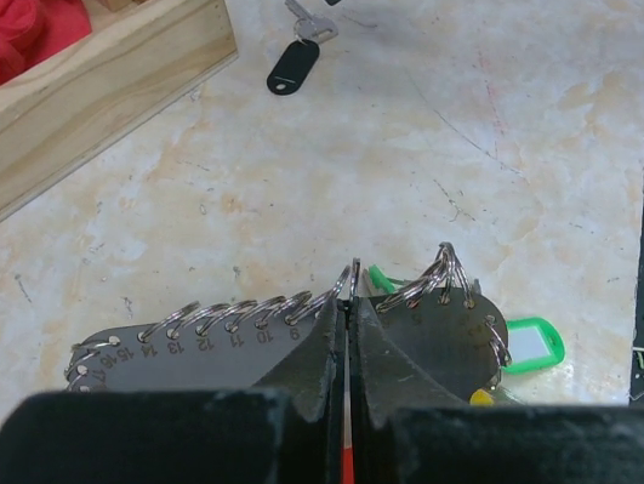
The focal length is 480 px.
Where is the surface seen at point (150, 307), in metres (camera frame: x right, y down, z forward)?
(-0.082, 0.031, 0.231)

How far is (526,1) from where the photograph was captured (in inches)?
12.70

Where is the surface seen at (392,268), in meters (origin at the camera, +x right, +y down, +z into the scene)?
(0.035, 0.013, 0.232)

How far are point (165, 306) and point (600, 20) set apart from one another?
0.329m

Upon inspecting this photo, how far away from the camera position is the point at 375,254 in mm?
236

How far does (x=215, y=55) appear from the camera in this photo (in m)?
0.297

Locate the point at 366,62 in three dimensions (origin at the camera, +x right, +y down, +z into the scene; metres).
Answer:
(0.029, -0.115, 0.303)

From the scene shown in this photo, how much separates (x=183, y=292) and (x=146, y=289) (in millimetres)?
19

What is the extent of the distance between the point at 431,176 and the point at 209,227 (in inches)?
4.79

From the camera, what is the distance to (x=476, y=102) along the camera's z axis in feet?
0.921

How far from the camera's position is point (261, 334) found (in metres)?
0.180

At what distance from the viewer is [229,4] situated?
34.1 cm

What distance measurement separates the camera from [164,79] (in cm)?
28.1

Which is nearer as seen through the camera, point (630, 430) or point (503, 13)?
point (630, 430)

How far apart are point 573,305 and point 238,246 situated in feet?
0.542

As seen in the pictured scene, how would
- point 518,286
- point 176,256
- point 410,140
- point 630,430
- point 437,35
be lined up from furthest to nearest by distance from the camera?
point 437,35
point 410,140
point 176,256
point 518,286
point 630,430

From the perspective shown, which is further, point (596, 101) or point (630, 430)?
point (596, 101)

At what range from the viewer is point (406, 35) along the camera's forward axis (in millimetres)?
313

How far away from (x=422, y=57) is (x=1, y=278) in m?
0.270

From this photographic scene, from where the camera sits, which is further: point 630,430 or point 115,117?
point 115,117

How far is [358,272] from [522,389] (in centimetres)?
8.9

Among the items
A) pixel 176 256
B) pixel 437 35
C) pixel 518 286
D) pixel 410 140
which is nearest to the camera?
pixel 518 286

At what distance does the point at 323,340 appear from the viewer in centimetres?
10.7
